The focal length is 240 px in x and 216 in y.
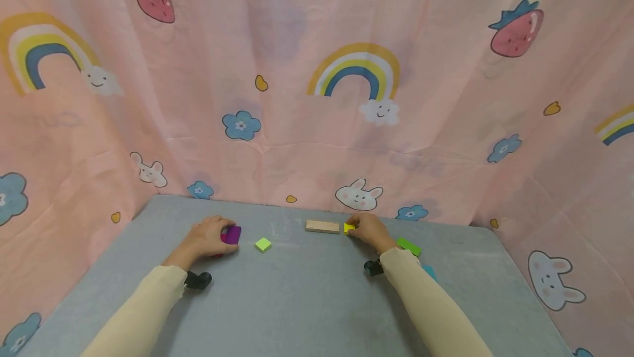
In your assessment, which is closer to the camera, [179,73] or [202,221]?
[179,73]

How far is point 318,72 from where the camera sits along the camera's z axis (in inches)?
18.27

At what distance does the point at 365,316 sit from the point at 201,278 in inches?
13.36

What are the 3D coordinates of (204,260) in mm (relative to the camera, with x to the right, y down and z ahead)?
(-243, 211, 558)

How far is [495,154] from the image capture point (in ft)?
1.819

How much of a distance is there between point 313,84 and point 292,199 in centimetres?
35.4

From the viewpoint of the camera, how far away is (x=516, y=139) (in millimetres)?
543

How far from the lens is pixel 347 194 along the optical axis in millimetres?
661

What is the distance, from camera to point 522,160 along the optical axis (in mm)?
566

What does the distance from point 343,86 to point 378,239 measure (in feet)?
1.201

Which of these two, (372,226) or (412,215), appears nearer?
(372,226)

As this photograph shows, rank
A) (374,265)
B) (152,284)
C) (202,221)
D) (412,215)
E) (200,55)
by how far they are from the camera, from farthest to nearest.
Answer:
1. (412,215)
2. (202,221)
3. (374,265)
4. (200,55)
5. (152,284)

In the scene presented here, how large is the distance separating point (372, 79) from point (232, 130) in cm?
32.4

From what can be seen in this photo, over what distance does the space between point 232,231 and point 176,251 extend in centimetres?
15.6

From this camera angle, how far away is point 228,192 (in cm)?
68.9

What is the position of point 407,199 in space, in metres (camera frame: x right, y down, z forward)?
(0.271, 0.065, 0.655)

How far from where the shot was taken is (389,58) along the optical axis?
438mm

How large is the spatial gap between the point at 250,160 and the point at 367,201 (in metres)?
0.343

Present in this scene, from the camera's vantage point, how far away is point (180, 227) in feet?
2.051

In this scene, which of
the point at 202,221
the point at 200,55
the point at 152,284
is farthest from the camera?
the point at 202,221

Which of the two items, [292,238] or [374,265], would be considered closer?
[374,265]

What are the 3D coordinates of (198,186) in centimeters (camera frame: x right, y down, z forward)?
(-31.2, 2.6, 68.3)

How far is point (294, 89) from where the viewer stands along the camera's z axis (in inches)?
19.33
